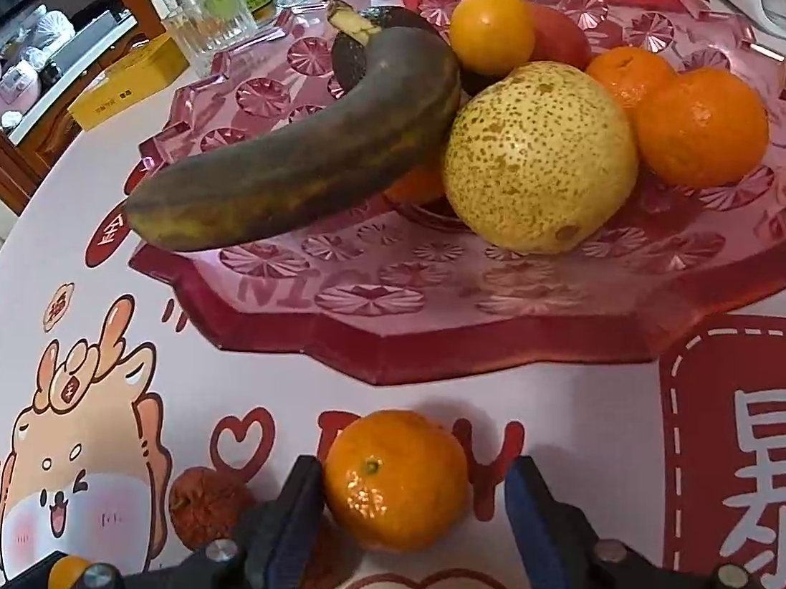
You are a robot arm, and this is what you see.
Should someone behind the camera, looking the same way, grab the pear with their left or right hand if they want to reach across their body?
left

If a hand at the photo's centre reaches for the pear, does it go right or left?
right

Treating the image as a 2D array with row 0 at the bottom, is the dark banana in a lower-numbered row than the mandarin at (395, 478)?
no

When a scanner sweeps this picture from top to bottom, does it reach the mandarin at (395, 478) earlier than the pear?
no

